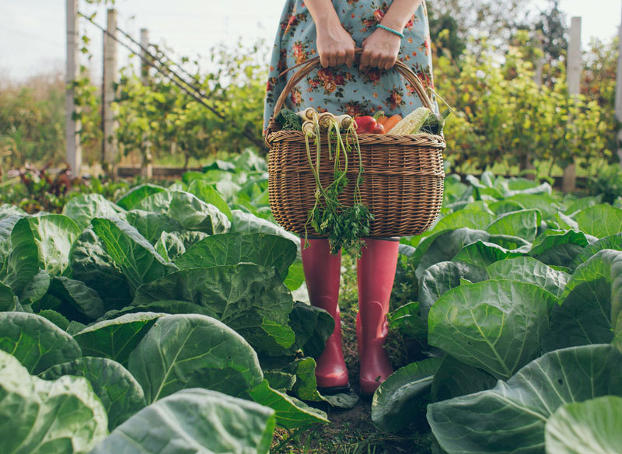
Q1. Checking: how far is the red rubber boot @ x=375, y=311 from my camera right now? Tell me briefly.
A1. Roughly 2.03 m.

Q2. Depth estimate for the wicker basket, please. Answer in a sentence.
A2. It's about 1.80 m away.

Q3. Find the depth of the basket rim. Answer in a sentence.
A3. It's about 1.77 m away.

